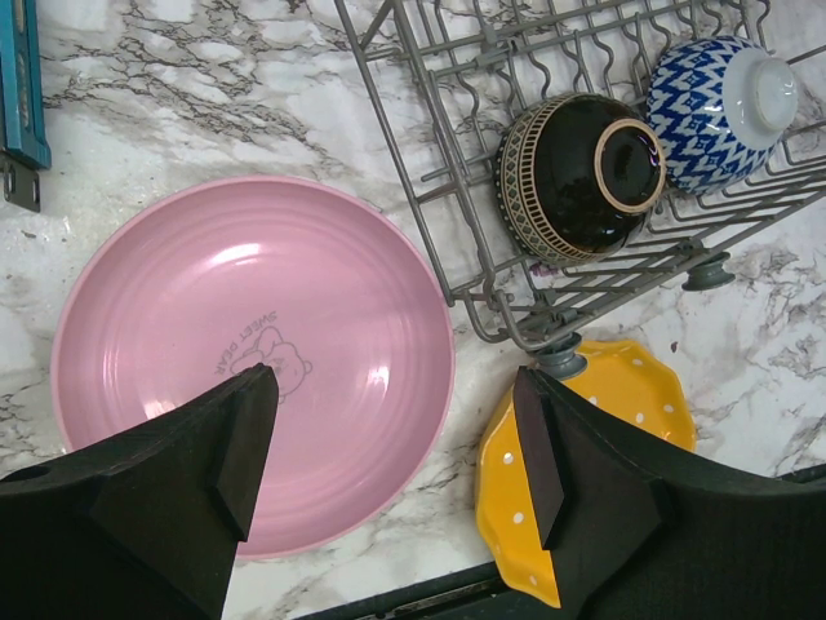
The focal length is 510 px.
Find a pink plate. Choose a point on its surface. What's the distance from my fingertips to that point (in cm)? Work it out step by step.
Where the fingertips would meet: at (394, 380), depth ≈ 14.9 cm
Pink plate: at (236, 274), depth ≈ 27.2 cm
Forward = object depth - fingertip depth = 27.2 - 14.9 = 12.3 cm
Right of the fingertips ≈ -9.1 cm
Down from the fingertips ≈ -4.1 cm
Total distance = √(forward² + right² + down²) = √(12.3² + (-9.1)² + (-4.1)²) = 15.8 cm
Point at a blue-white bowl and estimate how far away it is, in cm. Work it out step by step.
Location: (720, 97)
Edge pixels: (698, 41), (749, 173)
Apparent size = √((749 - 698)² + (173 - 41)²) = 142 px
Real size ≈ 10.1 cm
Depth = focal length · real size / apparent size = 510 · 10.1 / 142 = 36.3 cm
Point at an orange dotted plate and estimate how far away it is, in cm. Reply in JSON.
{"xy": [624, 381], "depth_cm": 38.4}
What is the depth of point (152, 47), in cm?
26.1
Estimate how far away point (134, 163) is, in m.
0.262
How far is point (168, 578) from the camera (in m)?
0.083
